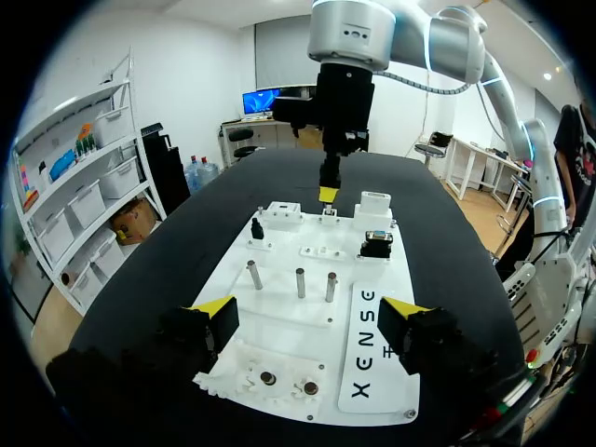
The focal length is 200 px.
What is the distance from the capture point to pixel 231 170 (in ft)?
1.894

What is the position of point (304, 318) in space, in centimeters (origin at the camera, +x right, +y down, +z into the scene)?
(-0.2, 9.2, 18.5)

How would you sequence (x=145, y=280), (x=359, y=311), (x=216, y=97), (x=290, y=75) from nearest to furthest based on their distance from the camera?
(x=359, y=311) → (x=145, y=280) → (x=216, y=97) → (x=290, y=75)

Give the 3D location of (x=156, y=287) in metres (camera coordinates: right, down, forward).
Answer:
(-0.218, 0.087, 0.214)

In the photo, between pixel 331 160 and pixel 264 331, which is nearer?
pixel 264 331

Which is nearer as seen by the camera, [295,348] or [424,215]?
[295,348]

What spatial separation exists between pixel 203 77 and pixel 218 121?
70.2 centimetres

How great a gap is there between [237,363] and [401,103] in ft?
10.422

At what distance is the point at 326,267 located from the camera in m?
0.244

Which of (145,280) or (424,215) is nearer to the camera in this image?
(145,280)

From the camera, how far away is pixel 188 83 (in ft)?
4.936

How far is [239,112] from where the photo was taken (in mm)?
2594

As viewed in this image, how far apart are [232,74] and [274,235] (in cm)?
314.2

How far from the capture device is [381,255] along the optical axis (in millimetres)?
240

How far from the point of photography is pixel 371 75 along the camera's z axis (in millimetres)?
162

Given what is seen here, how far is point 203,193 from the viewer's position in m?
0.458

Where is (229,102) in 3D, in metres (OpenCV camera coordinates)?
(-1.144, -1.839, 2.304)

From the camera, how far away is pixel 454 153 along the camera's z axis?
6.417ft

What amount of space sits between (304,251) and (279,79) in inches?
132.97

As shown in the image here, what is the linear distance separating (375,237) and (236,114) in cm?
311.9

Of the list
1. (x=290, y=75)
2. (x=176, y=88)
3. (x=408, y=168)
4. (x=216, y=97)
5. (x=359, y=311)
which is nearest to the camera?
(x=359, y=311)

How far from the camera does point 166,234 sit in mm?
318

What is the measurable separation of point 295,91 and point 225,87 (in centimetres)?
110.7
